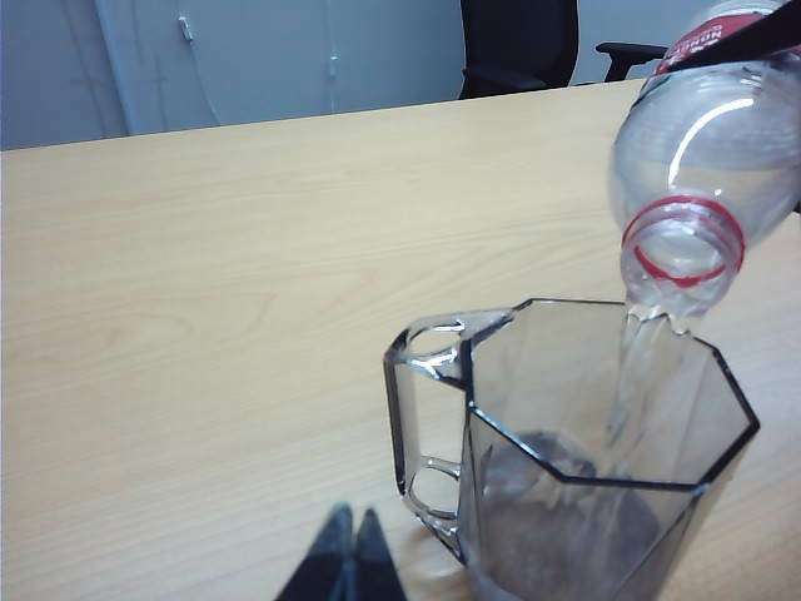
[request] Tell me how far into the scene the bottle at (705, 172) sits, measured from the camera.
[reply] 173mm
[request] My hand camera: how far up or down to the bottle at (705, 172) from my aim?
[reply] up 30mm
[request] What direction, left or right, puts the gripper in line with the bottle at (705, 172)?
[reply] right
[request] Tell me whether the mug at (610, 422) sits left of the fingers. Yes or no?
[reply] no
